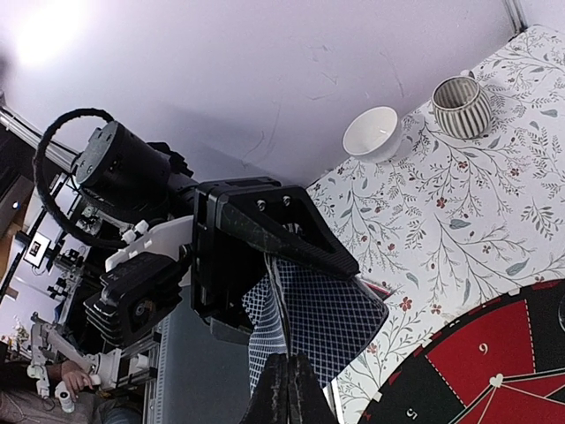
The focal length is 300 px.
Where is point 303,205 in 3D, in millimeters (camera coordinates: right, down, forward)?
(12, -3, 189)

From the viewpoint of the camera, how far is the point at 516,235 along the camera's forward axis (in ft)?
1.01

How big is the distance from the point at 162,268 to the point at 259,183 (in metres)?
0.09

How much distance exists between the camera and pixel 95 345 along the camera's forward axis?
2.52 metres

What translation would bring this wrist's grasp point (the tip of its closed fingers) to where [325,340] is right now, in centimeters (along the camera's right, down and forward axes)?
(1.8, 1.0, 4.0)

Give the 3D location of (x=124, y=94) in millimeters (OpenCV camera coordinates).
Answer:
(-340, -248, 549)

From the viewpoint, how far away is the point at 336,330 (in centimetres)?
13.5

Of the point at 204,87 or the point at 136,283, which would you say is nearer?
the point at 136,283

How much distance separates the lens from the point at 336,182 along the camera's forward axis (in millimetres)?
618

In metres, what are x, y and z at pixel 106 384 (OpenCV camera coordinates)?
(-0.615, 0.602, 0.796)

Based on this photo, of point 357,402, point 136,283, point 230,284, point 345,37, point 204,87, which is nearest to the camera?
point 136,283

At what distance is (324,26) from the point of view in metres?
0.50

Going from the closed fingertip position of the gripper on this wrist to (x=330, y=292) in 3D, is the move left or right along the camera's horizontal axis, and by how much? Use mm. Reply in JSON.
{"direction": "right", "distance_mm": 22}

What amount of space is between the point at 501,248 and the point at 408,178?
0.21 meters

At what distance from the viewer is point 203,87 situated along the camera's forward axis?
56.6 cm

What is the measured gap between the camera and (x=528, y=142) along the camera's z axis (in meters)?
0.35

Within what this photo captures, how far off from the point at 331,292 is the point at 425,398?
271mm

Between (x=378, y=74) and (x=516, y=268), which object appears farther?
(x=378, y=74)

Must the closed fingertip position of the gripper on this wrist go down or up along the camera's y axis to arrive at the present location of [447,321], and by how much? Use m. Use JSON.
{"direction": "down", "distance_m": 0.087}

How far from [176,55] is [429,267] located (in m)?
0.58

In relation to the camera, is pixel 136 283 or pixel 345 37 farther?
pixel 345 37

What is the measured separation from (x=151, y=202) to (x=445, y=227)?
380 mm

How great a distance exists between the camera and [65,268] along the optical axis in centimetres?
263.6

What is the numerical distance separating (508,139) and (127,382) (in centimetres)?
113.9

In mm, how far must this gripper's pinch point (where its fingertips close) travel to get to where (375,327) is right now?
56

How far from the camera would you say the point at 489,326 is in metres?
0.28

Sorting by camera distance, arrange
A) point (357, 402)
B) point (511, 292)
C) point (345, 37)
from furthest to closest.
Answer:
point (345, 37), point (357, 402), point (511, 292)
